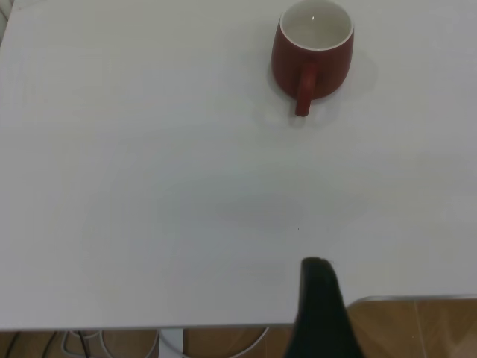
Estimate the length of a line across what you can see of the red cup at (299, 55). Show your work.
True span ≈ 9.1 cm
Edge pixels: (272, 50), (350, 65)
Span in the image = √((350 − 272)² + (65 − 50)²) = 79 px
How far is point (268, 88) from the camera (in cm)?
55.9
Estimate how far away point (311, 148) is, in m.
0.521
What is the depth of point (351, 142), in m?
0.525
